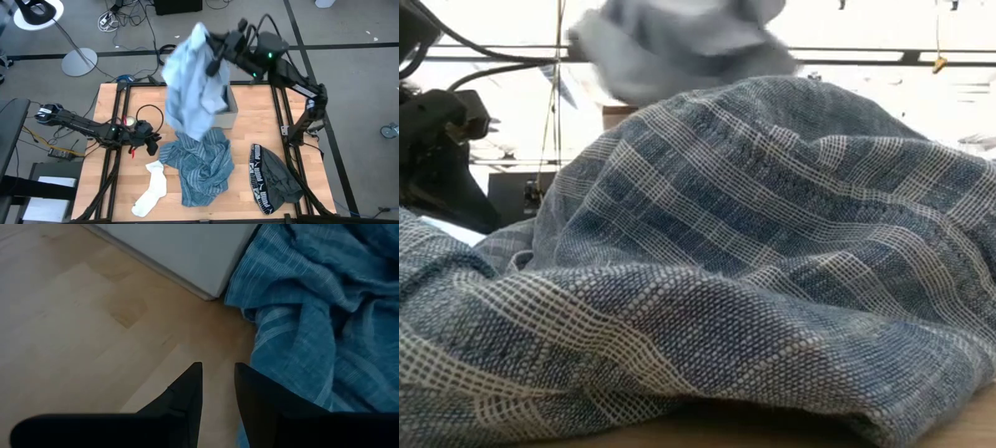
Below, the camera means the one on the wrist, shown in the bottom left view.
Along the camera's viewing axis, the striped shirt at (312, 317) is 15.4 cm out.
From the viewpoint of this photo, pixel (183, 261) is 18.7 cm away.
Along the camera's viewing axis, pixel (104, 238) is 21.9 cm out.
The actual distance between pixel (296, 309) and pixel (335, 367) is close to 6.9 cm.
